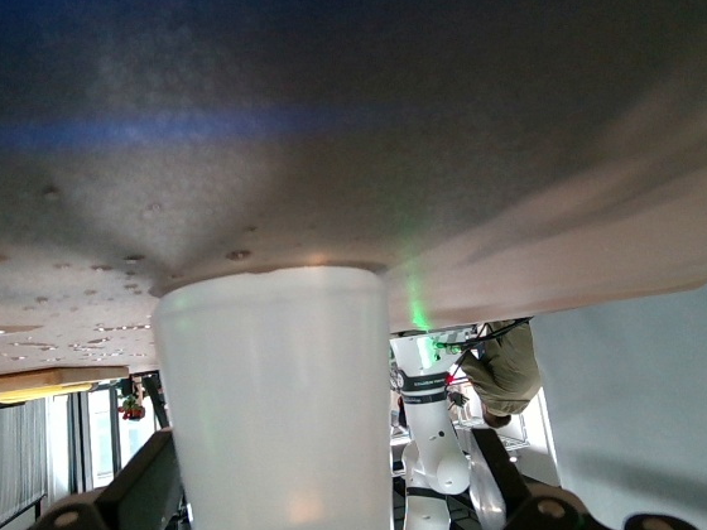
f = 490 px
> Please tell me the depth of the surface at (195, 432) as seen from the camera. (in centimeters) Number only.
12.0
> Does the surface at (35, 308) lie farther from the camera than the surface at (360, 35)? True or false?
true
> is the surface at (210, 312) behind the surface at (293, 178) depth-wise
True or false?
true
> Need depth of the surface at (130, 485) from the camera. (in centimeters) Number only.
11.8
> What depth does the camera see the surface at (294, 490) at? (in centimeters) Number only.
11.5
